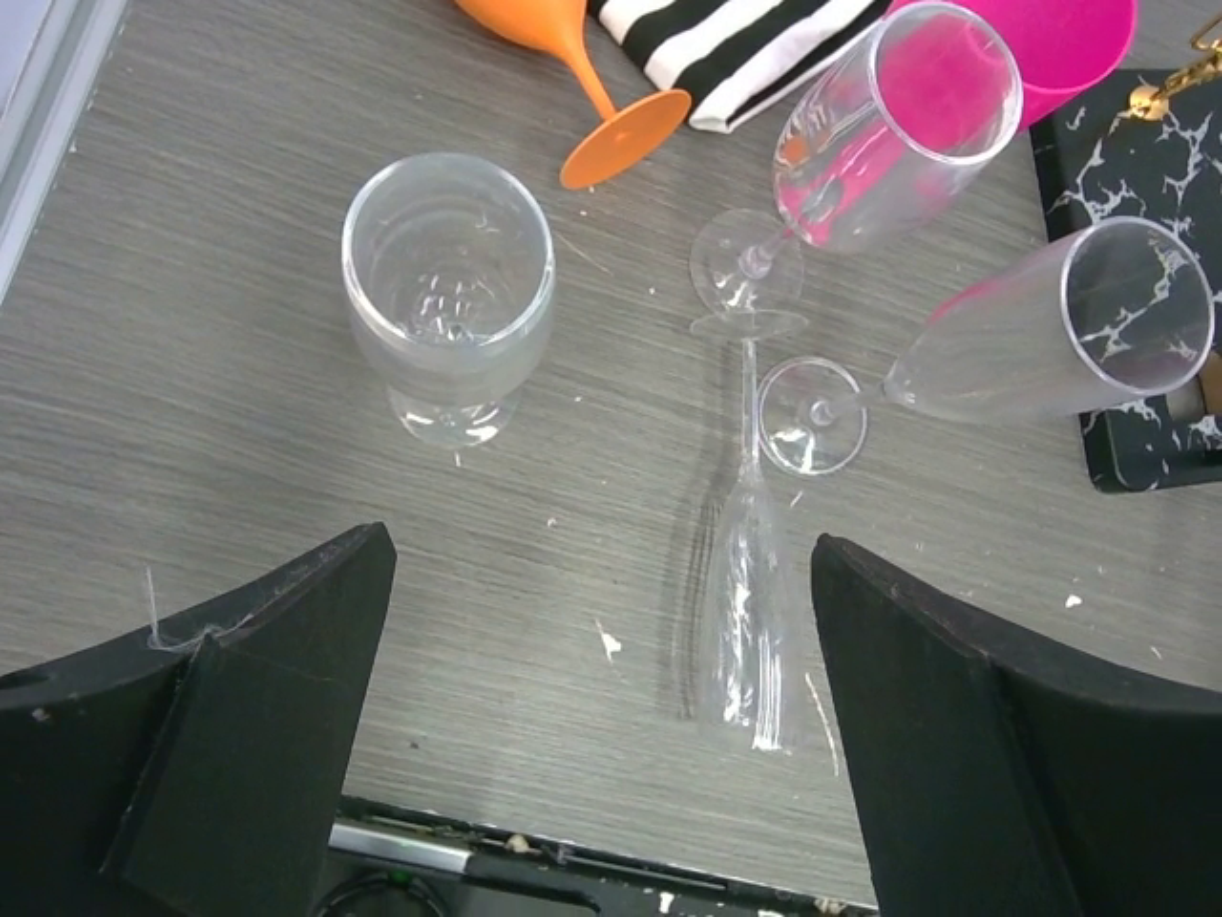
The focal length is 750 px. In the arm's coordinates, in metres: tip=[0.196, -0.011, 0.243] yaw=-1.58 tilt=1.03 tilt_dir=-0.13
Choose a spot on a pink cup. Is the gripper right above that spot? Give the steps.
Pink cup: pixel (1066, 42)
Spot straight below the gripper: (516, 558)
Offset right in the picture ≈ 0.205 m
Offset up in the picture ≈ 0.206 m
Picture right, in the arm's axes = (cos(yaw), sin(yaw)) = (cos(-1.58), sin(-1.58)) = (-0.009, -1.000)
Picture up, in the arm's axes = (-sin(yaw), cos(yaw)) = (1.000, -0.009)
Move = offset right * picture right + offset up * picture up = 0.205 * (-0.009, -1.000) + 0.206 * (1.000, -0.009) = (0.204, -0.207) m
Target = tip + move = (0.196, -0.011) + (0.204, -0.207) = (0.400, -0.218) m
Length of the move = sqrt(0.204^2 + (-0.207)^2) = 0.291 m
Lined up (within 0.02 m)? 0.291 >= 0.02, so no
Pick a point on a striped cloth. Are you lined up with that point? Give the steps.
Striped cloth: pixel (736, 52)
Spot straight below the gripper: (516, 558)
Offset right in the picture ≈ 0.111 m
Offset up in the picture ≈ 0.278 m
Picture right, in the arm's axes = (cos(yaw), sin(yaw)) = (cos(-1.58), sin(-1.58)) = (-0.009, -1.000)
Picture up, in the arm's axes = (-sin(yaw), cos(yaw)) = (1.000, -0.009)
Move = offset right * picture right + offset up * picture up = 0.111 * (-0.009, -1.000) + 0.278 * (1.000, -0.009) = (0.277, -0.114) m
Target = tip + move = (0.196, -0.011) + (0.277, -0.114) = (0.473, -0.125) m
Length of the move = sqrt(0.277^2 + (-0.114)^2) = 0.300 m
Lined up (within 0.02 m)? 0.300 >= 0.02, so no
